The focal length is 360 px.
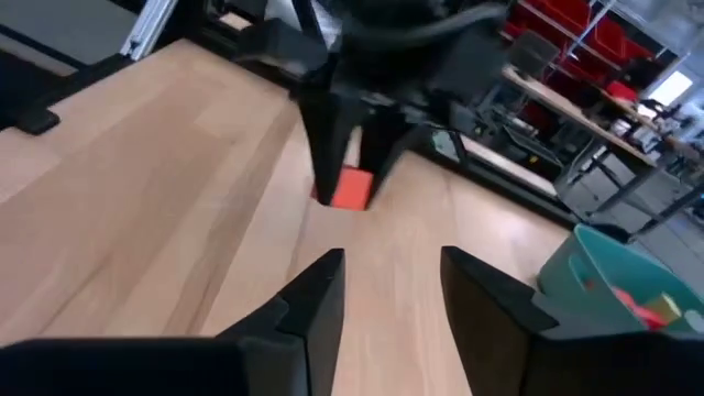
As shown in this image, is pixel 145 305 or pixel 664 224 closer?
pixel 145 305

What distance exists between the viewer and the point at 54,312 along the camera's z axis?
0.620ft

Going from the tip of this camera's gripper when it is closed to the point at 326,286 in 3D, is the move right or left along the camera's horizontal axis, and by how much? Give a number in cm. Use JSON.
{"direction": "left", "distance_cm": 1.7}

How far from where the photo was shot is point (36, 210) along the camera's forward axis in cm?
22.3

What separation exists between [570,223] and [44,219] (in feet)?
2.31

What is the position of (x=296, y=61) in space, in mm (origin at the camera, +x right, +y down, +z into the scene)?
(-30, -73, 188)

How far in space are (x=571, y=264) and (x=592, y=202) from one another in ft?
13.38

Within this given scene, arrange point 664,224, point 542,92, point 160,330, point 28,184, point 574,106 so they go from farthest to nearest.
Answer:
point 664,224
point 574,106
point 542,92
point 28,184
point 160,330

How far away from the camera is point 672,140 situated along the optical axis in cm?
301.1

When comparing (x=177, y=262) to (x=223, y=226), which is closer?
(x=177, y=262)

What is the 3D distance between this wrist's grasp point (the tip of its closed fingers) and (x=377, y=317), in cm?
19.8

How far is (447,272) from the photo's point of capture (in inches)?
3.47

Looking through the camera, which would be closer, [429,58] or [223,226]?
[429,58]

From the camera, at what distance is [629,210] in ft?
12.09

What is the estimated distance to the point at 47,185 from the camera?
238 mm

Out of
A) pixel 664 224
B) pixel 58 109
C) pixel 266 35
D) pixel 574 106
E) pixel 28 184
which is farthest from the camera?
pixel 664 224

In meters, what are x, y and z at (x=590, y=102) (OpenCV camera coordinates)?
(2.500, -1.031, 3.743)

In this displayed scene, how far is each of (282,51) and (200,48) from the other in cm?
36.8

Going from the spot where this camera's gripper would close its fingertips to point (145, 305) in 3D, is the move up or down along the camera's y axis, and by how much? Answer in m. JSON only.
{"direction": "down", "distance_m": 0.045}

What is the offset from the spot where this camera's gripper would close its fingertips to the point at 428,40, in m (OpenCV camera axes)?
(0.031, -0.108, 0.089)

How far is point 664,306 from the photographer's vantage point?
0.43 metres

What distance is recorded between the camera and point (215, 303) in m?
0.23

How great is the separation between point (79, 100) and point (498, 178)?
22.66 inches

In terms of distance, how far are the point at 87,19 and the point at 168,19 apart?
2.09 m

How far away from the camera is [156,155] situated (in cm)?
30.3

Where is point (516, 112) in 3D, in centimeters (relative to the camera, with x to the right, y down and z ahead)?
(158.6, -85.5, 346.9)

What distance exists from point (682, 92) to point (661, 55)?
24.53 inches
